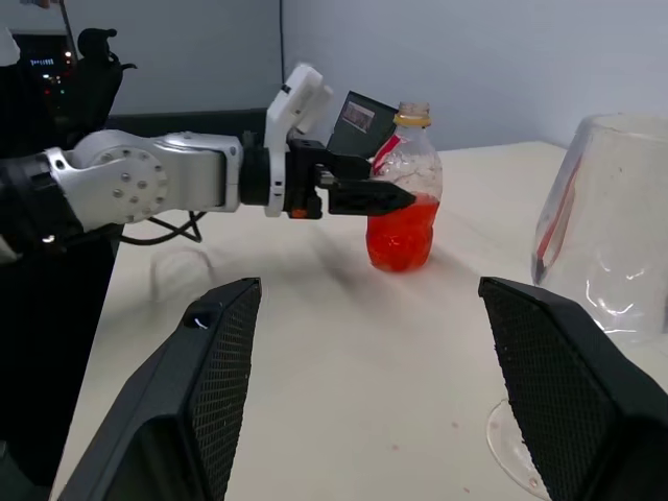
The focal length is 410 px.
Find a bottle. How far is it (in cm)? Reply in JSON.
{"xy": [406, 213], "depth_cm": 36.7}
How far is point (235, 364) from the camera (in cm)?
8.0
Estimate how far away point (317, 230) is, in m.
0.466
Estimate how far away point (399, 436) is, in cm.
23.9
